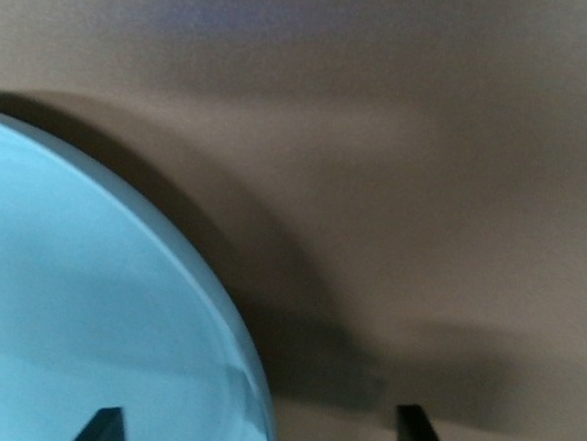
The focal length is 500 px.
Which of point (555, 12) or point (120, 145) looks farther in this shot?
point (120, 145)

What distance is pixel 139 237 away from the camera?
152mm

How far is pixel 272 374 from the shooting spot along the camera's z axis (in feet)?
0.551

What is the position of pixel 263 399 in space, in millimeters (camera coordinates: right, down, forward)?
(-9, 53, 147)

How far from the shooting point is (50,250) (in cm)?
16.7

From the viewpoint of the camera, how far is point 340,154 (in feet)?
0.420

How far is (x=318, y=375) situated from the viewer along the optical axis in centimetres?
16.2

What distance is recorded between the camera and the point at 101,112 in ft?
0.469

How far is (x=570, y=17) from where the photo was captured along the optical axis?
0.335ft

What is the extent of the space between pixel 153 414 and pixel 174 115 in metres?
0.116

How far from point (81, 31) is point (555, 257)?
13.6 cm

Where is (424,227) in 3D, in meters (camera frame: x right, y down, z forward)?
(0.034, 0.002, 0.130)

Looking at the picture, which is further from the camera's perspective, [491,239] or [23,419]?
[23,419]

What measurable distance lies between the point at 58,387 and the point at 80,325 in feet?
0.127

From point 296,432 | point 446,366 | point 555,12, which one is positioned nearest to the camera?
point 555,12

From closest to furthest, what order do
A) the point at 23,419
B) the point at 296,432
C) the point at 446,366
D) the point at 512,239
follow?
the point at 512,239 < the point at 446,366 < the point at 296,432 < the point at 23,419

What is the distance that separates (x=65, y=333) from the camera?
18.3 cm

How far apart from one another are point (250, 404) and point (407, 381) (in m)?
0.053

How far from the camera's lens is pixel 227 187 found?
14.2cm

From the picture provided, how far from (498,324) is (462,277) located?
17mm

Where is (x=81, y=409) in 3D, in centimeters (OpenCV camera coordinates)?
(-8.6, 7.6, 19.9)

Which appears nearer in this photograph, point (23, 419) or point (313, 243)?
point (313, 243)
